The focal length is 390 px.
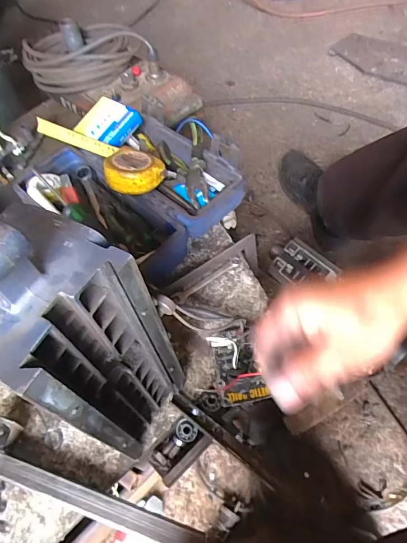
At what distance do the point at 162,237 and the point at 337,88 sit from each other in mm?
941

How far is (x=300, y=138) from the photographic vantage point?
1.097m

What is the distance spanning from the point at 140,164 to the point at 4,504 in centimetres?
42.8

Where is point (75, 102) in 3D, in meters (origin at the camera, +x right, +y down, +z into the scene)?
(-0.263, -0.347, 0.800)

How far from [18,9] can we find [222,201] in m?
1.868

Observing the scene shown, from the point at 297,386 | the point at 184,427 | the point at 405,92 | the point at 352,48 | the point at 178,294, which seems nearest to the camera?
the point at 297,386

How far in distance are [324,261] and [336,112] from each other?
61.0 centimetres

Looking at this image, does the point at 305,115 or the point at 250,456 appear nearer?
the point at 250,456

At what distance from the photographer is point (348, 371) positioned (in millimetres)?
276

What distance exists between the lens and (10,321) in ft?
0.748

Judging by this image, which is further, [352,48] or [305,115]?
[352,48]

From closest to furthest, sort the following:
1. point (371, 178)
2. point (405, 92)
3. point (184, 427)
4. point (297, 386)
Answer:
point (297, 386)
point (184, 427)
point (371, 178)
point (405, 92)

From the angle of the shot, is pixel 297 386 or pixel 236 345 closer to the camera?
pixel 297 386

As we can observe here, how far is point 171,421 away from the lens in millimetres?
448

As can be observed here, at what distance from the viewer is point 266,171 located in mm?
1057

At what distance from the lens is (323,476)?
2.167 feet

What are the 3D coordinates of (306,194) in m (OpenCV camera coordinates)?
(0.242, -0.179, 0.910)

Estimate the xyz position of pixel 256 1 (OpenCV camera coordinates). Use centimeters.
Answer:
(20.6, -104.6, 151.1)

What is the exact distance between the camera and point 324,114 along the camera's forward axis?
3.740ft

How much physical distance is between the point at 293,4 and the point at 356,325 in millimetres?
1636

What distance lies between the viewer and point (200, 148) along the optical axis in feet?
1.896

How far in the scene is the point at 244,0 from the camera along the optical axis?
1.501 metres

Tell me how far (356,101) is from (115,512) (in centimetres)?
123.2
